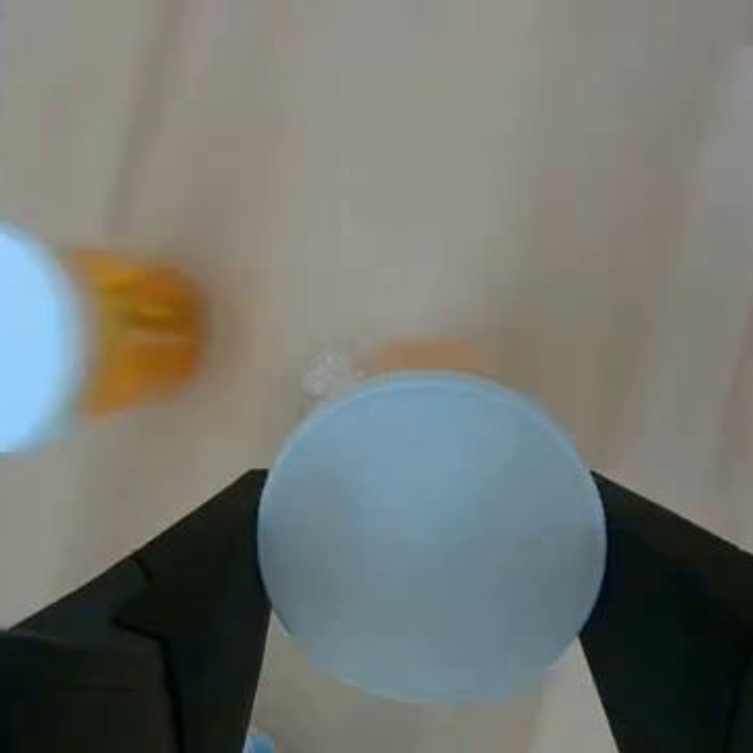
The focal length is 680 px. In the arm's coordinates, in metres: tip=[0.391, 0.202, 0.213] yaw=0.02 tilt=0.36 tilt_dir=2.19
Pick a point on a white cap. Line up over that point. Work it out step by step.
White cap: pixel (298, 626)
Spot straight below the gripper: (410, 503)
Gap right in the image ≈ -0.012 m
Gap up in the image ≈ -0.012 m
Image right, in the arm's axes = (cos(yaw), sin(yaw)) = (cos(0.02), sin(0.02)) = (1.000, 0.020)
Image up, in the arm's axes = (-sin(yaw), cos(yaw)) = (-0.020, 1.000)
Move = gap right × image right + gap up × image up = -0.012 × (1.000, 0.020) + (-0.012) × (-0.020, 1.000) = (-0.012, -0.012) m
New position = tip + move = (0.391, 0.202) + (-0.012, -0.012) = (0.379, 0.190) m
Distance to move = √((-0.012)² + (-0.012)²) = 0.017 m
Lined up to begin with (within 0.02 m)? 0.017 < 0.02, so yes
